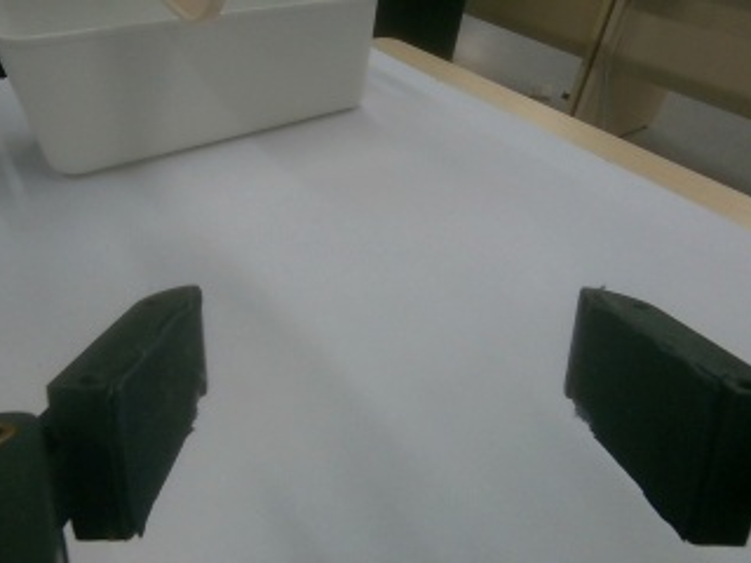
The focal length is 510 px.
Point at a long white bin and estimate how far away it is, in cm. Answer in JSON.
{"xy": [141, 85], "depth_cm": 33.4}
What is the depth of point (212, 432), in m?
0.214
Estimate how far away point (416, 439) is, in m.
0.216
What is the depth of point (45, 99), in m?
0.313
